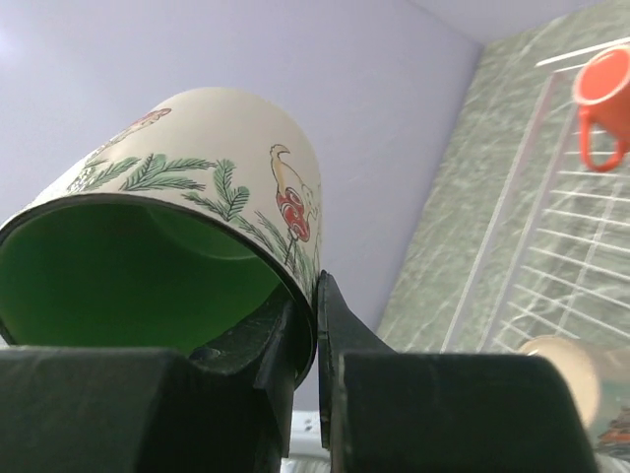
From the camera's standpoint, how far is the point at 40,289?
129 mm

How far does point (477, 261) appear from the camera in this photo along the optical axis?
65.4 centimetres

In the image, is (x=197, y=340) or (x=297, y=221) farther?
(x=197, y=340)

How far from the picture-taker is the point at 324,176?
810 millimetres

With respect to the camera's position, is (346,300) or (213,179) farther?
(346,300)

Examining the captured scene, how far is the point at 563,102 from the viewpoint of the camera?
58.1 cm

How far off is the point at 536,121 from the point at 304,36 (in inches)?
17.65

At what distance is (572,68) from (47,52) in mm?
841

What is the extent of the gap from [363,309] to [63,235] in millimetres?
803

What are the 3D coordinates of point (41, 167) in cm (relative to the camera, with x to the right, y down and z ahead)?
(-49.9, -11.9, 68.0)

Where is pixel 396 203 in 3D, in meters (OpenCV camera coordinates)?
(0.164, -0.069, 0.862)

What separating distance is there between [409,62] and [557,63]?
0.29 meters

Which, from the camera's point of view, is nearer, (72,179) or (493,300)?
(72,179)

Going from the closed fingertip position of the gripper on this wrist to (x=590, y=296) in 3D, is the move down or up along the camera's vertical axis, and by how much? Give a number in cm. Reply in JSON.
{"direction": "down", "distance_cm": 5.6}

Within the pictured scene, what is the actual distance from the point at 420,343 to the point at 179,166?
2.312 ft

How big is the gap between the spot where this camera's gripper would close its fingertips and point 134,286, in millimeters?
77

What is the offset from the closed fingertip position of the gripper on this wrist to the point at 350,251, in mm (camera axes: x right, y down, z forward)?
(68, 20, 709)

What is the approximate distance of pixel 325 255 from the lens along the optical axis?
0.85m

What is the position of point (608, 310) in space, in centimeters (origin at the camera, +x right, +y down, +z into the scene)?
(32.8, 8.8, 43.8)

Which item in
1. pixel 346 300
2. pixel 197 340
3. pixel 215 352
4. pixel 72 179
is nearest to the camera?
pixel 215 352

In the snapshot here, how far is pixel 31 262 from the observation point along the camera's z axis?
125mm

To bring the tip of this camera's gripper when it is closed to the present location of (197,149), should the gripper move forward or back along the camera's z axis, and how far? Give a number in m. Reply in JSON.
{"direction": "back", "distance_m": 0.031}

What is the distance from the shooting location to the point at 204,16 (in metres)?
0.69

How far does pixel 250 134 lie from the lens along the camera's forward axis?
0.14 m

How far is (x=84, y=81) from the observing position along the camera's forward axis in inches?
26.33

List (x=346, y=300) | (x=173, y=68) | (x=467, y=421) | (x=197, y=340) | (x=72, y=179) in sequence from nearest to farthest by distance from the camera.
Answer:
(x=467, y=421)
(x=72, y=179)
(x=197, y=340)
(x=173, y=68)
(x=346, y=300)

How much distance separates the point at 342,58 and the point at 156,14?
34.8cm
